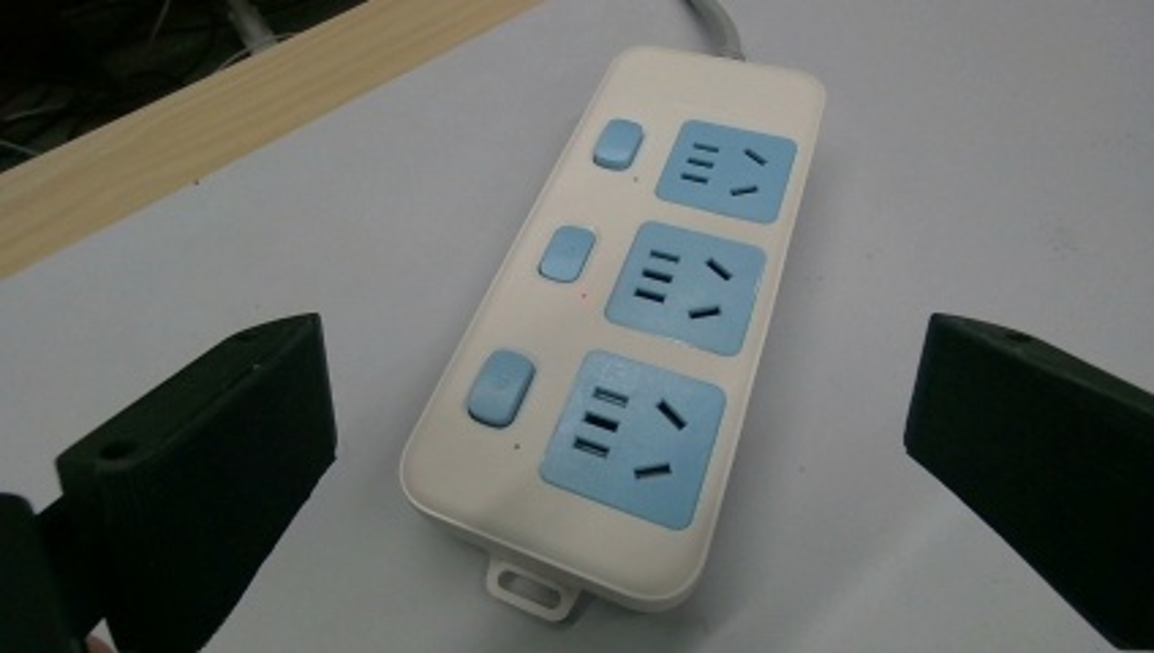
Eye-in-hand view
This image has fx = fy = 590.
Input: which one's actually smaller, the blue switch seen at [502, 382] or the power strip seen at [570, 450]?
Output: blue switch
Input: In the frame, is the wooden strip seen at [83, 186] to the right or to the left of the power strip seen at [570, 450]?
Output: left
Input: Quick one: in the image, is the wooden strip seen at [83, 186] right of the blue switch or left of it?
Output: left
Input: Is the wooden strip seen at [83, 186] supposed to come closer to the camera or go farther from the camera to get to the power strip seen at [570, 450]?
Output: closer
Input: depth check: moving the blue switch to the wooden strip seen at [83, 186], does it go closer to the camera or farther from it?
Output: farther
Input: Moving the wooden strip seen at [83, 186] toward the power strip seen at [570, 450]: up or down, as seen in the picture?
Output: down
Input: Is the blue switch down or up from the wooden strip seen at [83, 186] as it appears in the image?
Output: down
